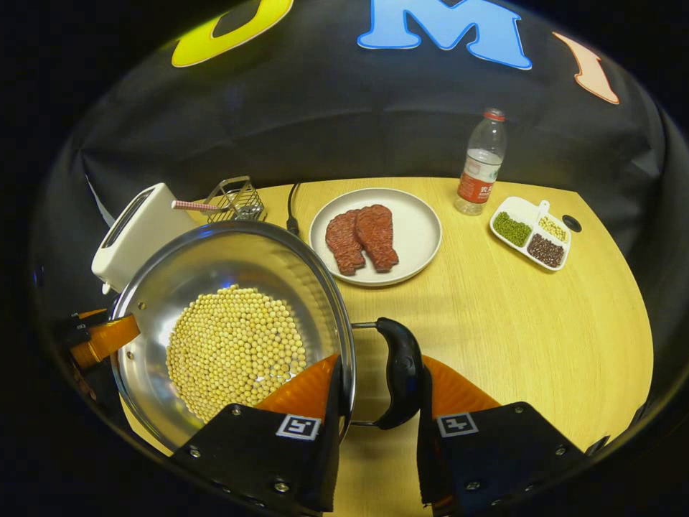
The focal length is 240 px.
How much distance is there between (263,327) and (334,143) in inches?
16.55

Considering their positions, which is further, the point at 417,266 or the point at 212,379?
the point at 417,266

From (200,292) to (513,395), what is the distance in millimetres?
410

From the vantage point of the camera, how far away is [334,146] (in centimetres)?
44.0

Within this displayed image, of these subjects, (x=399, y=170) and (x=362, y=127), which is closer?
(x=362, y=127)

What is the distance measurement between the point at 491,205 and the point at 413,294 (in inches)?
11.09

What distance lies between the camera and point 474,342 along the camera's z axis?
23.7 cm

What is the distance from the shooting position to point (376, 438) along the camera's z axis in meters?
0.178

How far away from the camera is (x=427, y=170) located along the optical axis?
0.461 metres

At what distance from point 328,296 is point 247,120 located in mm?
466

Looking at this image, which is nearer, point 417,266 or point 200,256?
point 200,256

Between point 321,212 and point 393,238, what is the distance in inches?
5.09

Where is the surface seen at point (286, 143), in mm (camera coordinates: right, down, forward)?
(-135, -287, 441)

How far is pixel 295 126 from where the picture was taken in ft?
1.323

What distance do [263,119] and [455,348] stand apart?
0.574 m

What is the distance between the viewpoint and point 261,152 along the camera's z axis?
1.468 feet

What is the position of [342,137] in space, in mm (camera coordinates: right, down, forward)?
(-12, -285, 420)

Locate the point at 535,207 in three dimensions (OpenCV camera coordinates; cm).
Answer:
(38.2, -12.3, 33.9)

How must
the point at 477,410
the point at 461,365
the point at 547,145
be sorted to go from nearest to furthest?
1. the point at 477,410
2. the point at 461,365
3. the point at 547,145

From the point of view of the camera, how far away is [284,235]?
7.54 inches

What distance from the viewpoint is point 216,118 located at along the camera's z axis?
0.345 m

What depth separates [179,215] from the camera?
330mm

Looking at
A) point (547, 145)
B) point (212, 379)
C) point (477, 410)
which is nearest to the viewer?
point (477, 410)
